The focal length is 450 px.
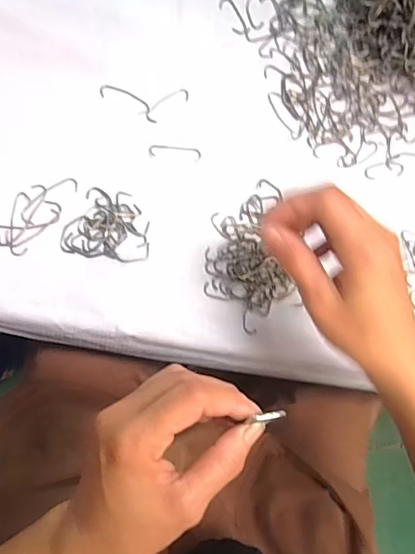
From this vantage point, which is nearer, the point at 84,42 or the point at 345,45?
the point at 84,42

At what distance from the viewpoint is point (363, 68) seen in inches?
16.26

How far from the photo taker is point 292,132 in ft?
1.29

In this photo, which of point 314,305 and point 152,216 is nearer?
point 314,305

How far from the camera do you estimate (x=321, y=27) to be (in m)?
0.41

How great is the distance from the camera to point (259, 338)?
365mm

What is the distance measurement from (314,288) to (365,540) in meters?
0.29

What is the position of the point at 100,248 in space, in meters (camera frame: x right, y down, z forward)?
(-0.083, -0.022, 0.345)

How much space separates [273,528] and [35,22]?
46.7 cm

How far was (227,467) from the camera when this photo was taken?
23.1cm

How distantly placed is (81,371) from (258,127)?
0.850 feet

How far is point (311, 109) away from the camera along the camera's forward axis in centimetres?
40.1

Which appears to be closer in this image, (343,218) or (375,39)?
(343,218)

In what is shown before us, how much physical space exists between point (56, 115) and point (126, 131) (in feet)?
0.18

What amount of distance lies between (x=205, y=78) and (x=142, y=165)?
0.307 ft

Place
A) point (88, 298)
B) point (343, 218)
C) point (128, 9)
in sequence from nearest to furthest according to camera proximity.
point (343, 218) < point (88, 298) < point (128, 9)

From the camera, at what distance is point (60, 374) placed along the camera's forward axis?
39.4 cm

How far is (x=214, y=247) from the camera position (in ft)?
1.20

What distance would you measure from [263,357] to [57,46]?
0.983ft

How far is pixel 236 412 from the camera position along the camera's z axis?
23.3cm

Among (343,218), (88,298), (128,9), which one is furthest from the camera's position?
(128,9)

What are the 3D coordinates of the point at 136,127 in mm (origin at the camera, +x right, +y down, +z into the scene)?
(-58, -120, 365)

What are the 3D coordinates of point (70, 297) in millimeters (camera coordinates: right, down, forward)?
(-104, 16, 335)
